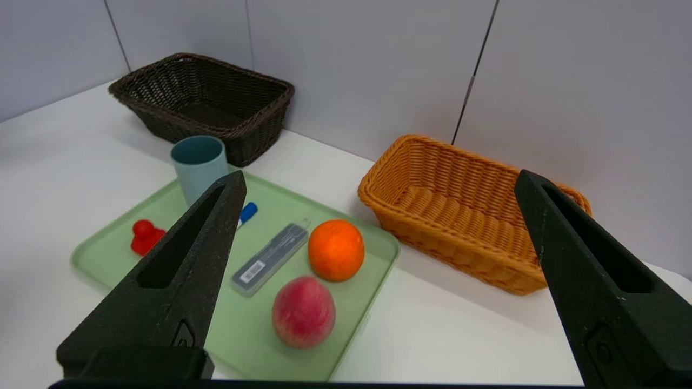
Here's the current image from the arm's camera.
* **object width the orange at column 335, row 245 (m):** 0.070
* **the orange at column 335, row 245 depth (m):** 0.424
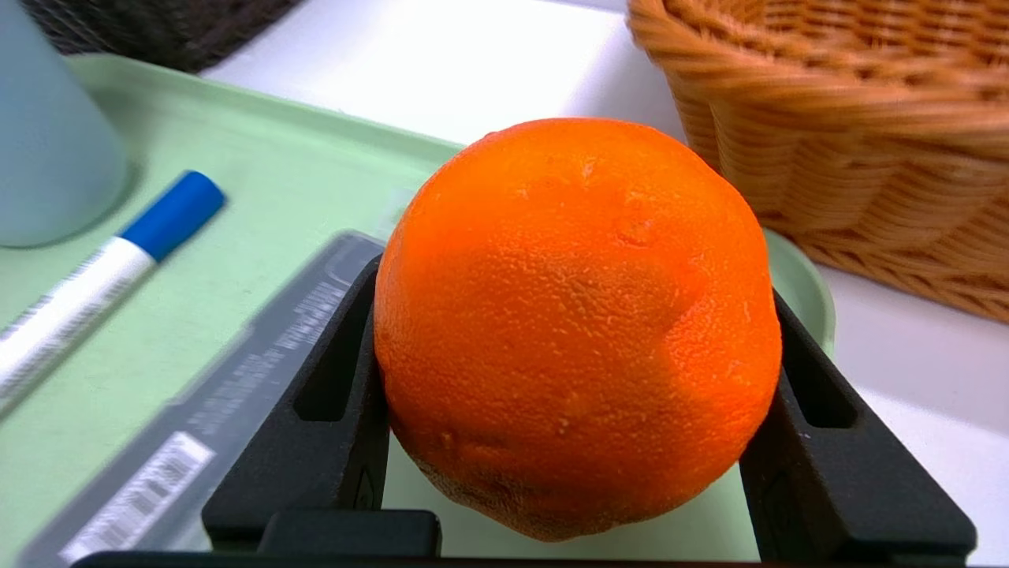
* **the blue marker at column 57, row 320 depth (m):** 0.165
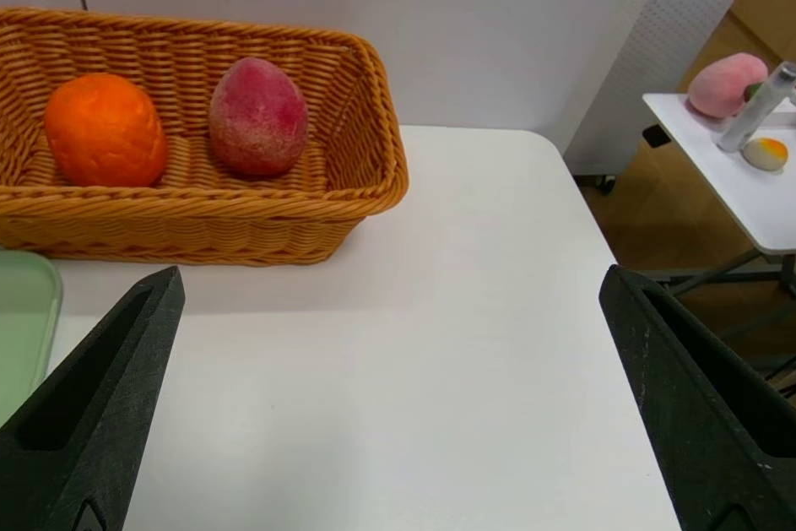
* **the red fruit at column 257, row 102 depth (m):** 0.371
